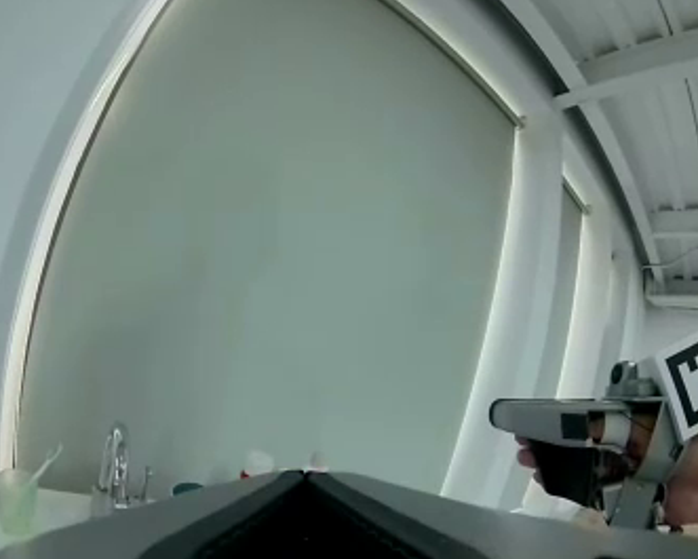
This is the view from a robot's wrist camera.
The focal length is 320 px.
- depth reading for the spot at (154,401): 62.1 cm
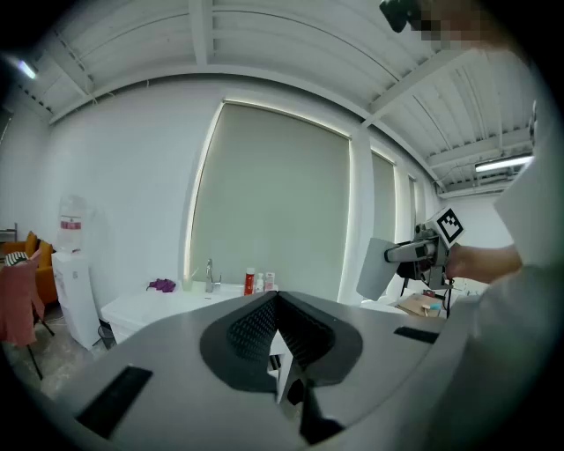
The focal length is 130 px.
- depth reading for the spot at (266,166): 115.3 cm
